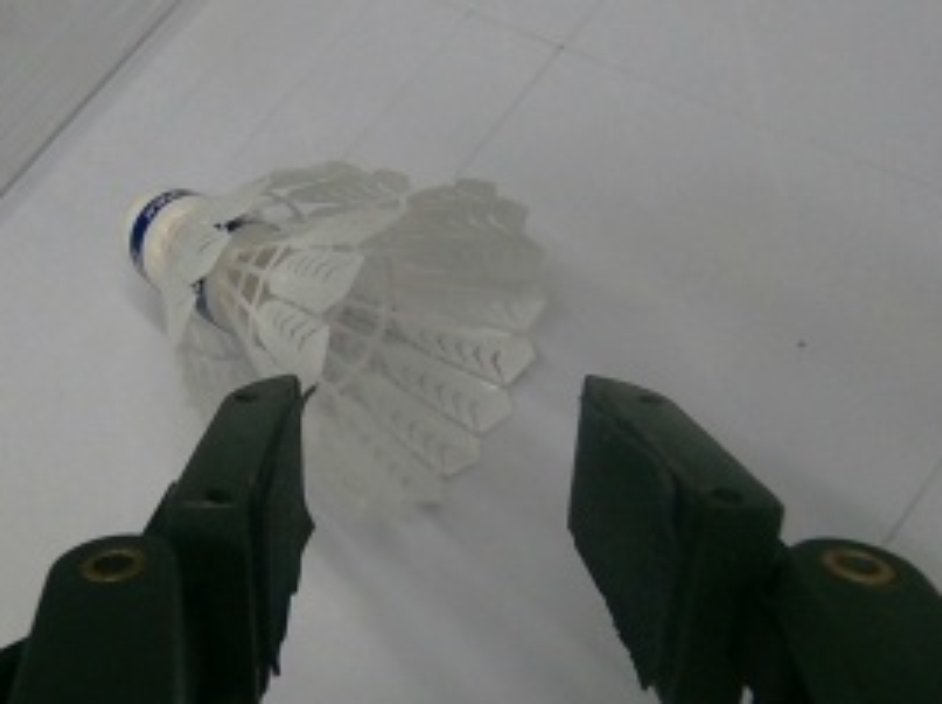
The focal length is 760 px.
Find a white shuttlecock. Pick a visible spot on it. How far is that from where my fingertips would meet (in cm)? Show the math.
Where the fingertips would meet: pixel (440, 464), depth: about 11.2 cm
White shuttlecock: pixel (313, 313), depth: about 12.8 cm
Ahead = object depth - fingertip depth = 12.8 - 11.2 = 1.6 cm
Right of the fingertips: about -2.0 cm
Down from the fingertips: about -2.4 cm
Straight-line distance = sqrt(ahead^2 + right^2 + down^2) = sqrt(1.6^2 + (-2.0)^2 + (-2.4)^2) = 3.5 cm
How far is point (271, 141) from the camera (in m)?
0.211
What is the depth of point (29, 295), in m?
0.216
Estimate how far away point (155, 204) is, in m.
0.184
